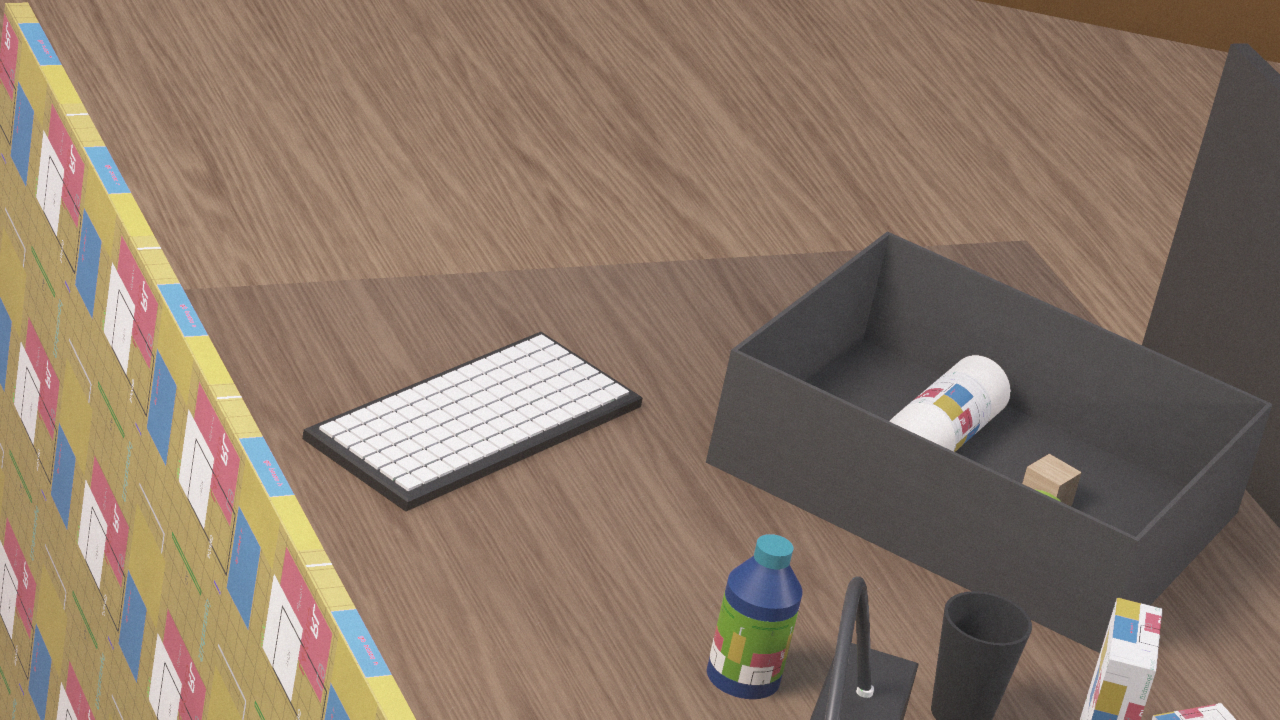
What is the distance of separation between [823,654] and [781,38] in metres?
2.82

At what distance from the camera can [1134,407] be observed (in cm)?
339.5

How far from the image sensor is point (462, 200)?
5.19m

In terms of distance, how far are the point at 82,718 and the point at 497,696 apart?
1.239ft

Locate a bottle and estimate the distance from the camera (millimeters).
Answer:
(756, 622), 2968 millimeters

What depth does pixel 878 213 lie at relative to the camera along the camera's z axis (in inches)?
211.55

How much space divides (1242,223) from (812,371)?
559mm

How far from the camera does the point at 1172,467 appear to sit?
3.40 metres

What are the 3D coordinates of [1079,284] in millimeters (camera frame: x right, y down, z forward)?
(631, -108, 5301)

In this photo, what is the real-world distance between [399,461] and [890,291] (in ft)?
1.84

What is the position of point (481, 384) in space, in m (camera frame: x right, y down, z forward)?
(-0.142, 0.022, 3.307)

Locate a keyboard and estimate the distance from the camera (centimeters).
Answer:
[471,420], 325.4 centimeters

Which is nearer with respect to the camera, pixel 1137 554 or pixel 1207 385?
pixel 1137 554

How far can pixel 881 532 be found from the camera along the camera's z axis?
3.23 meters

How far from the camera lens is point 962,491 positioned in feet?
10.38

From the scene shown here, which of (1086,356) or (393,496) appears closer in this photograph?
(393,496)

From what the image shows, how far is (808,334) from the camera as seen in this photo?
3.38m

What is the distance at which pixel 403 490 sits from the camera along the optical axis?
314.9 cm

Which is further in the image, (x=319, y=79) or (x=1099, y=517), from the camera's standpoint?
(x=319, y=79)
